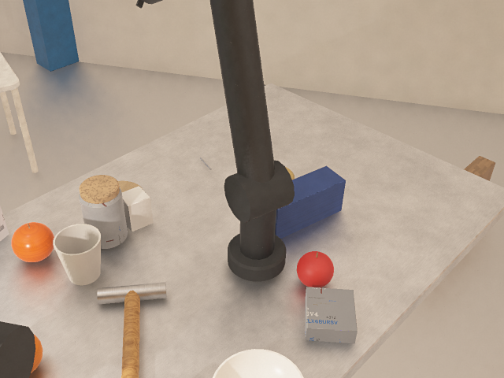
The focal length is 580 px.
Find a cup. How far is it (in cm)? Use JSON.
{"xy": [78, 242], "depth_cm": 100.3}
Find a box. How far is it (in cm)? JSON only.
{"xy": [330, 315], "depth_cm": 90.9}
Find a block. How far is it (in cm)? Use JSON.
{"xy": [311, 201], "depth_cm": 108.4}
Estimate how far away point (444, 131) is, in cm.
304.7
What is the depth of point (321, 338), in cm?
90.1
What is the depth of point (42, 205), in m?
1.152
